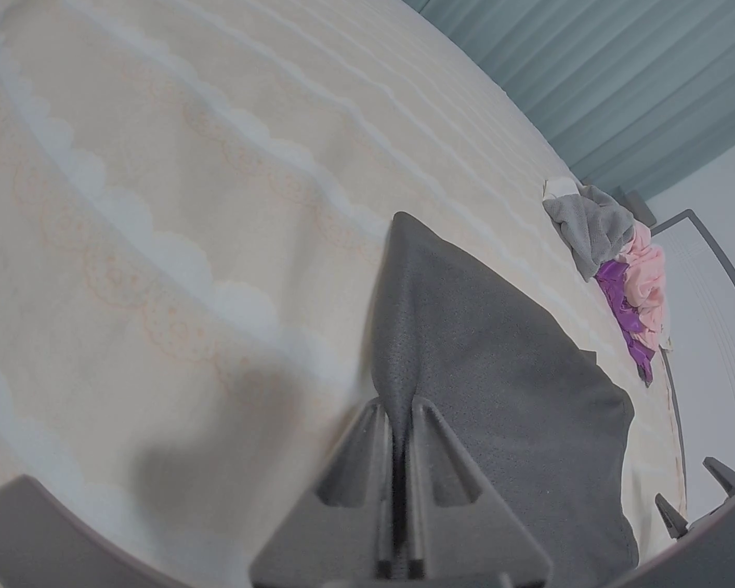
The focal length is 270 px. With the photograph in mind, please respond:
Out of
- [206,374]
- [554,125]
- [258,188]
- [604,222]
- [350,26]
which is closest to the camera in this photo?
[206,374]

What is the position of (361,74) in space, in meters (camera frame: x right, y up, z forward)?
(-0.011, 0.202, 0.202)

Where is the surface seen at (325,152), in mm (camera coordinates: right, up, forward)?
(-25, 79, 140)

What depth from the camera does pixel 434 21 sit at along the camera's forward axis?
2.981 feet

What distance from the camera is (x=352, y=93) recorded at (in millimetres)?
179

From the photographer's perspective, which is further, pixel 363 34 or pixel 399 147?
pixel 363 34

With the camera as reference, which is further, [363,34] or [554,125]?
[554,125]

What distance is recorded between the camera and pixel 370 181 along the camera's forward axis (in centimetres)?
15.0

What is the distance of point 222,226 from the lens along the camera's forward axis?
9.7cm

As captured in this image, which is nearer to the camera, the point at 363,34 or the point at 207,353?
the point at 207,353

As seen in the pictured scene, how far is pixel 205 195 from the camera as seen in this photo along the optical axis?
9.6 centimetres

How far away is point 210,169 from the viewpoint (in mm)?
101

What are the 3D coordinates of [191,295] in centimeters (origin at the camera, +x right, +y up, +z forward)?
(-5.9, -0.2, 8.3)

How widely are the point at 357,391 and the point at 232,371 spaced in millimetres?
45

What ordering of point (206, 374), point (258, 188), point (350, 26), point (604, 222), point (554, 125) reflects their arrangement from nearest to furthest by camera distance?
point (206, 374) < point (258, 188) < point (350, 26) < point (604, 222) < point (554, 125)

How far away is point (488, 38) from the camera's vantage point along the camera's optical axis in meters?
0.88

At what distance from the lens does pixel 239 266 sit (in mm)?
95

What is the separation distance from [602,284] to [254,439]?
562 millimetres

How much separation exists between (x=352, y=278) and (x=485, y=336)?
8.3 cm

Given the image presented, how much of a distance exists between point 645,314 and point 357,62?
2.118 feet

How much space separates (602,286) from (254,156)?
0.56m

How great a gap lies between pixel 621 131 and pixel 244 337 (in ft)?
5.96

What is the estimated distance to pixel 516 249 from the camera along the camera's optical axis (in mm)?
224
